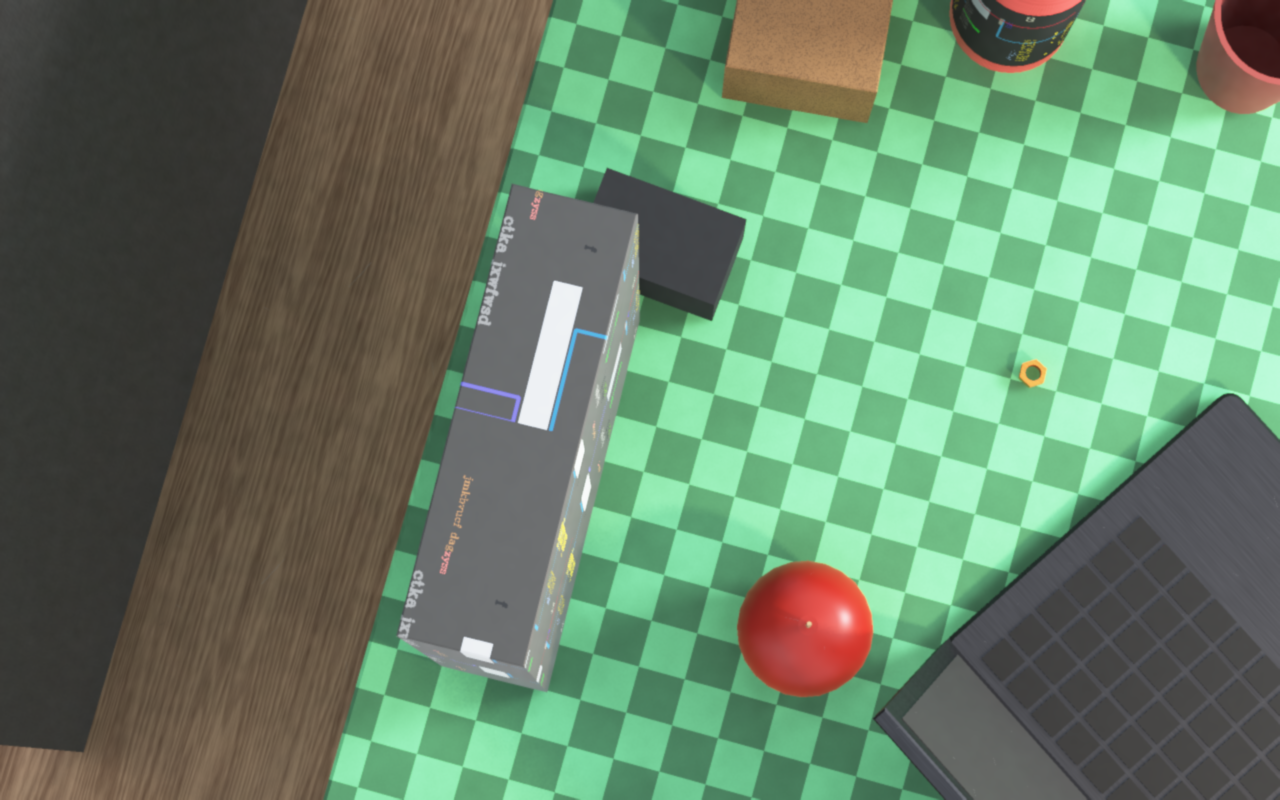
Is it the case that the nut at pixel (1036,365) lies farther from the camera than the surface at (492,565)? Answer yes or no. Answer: yes
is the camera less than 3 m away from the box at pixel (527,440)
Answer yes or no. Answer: yes
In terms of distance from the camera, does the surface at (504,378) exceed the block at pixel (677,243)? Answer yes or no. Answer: no
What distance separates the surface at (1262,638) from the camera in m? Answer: 1.58 m
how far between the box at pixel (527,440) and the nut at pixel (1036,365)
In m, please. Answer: 0.39 m
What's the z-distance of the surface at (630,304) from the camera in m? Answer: 1.46 m
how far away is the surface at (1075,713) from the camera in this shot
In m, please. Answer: 1.58 m
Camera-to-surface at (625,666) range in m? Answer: 1.59 m
